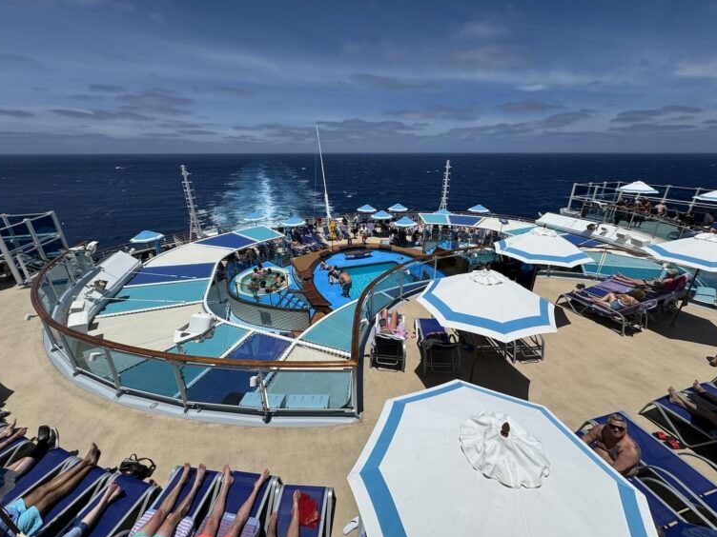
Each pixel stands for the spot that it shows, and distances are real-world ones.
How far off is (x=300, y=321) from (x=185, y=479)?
939 cm

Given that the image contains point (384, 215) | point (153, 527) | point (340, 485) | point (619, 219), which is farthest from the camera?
point (384, 215)

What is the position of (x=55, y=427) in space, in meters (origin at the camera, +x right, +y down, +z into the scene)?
(-5.16, 2.71, 5.41)

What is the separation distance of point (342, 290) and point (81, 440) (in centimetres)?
1180

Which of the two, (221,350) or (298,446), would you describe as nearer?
(298,446)

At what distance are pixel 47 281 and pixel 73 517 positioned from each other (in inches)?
315

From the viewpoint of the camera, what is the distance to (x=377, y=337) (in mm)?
6442

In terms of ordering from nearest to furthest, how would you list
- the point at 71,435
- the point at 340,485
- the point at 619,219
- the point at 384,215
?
1. the point at 340,485
2. the point at 71,435
3. the point at 619,219
4. the point at 384,215

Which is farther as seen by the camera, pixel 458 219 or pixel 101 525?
pixel 458 219

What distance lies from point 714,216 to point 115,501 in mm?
27782

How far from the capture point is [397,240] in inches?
907

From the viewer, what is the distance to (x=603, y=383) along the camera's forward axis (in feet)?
20.1

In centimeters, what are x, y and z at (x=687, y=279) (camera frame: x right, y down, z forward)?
(902, 30, 866)

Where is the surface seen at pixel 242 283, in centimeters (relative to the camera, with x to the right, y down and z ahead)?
(-627, 80, 1713)

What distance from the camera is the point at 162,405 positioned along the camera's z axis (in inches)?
219

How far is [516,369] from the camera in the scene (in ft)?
21.3

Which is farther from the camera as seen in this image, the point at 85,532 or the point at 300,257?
the point at 300,257

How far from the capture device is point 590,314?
328 inches

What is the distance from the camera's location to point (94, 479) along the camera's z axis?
155 inches

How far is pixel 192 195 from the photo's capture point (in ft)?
71.5

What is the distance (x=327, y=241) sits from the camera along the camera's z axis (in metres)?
23.6

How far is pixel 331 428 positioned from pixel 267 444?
1.00 meters

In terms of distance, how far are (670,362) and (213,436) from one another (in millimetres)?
8982
